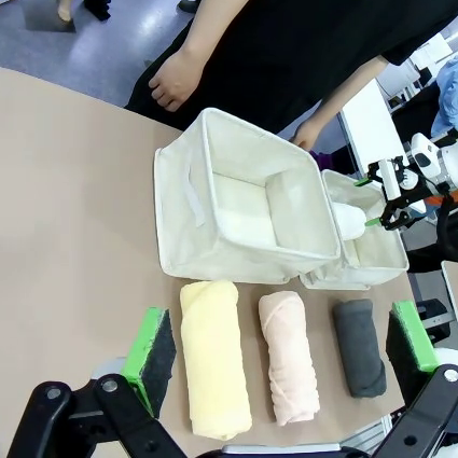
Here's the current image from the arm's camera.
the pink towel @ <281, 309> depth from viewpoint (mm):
602
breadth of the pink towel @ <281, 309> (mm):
65
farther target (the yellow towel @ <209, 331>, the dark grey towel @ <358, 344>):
dark grey towel
